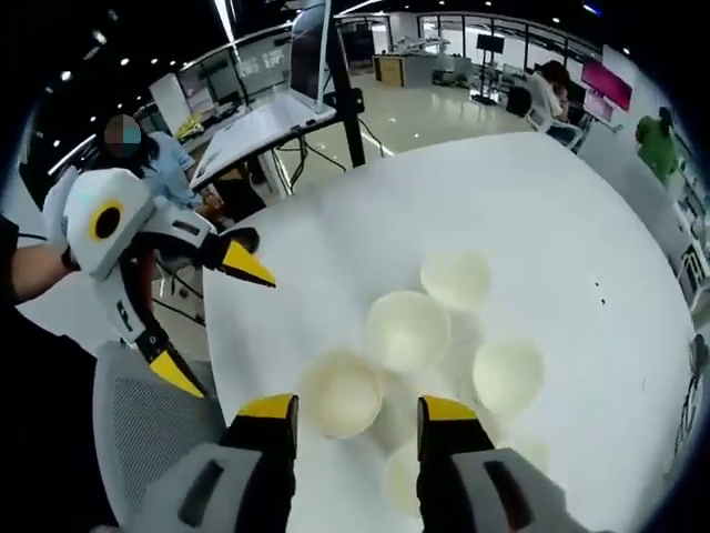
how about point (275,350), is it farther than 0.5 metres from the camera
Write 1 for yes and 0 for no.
0
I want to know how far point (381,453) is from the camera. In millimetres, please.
200 millimetres
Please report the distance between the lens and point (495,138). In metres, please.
0.491 metres
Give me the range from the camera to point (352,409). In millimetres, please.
160 millimetres
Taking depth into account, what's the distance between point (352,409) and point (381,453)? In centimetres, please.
9.9 centimetres
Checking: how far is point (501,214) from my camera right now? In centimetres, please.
33.8 centimetres
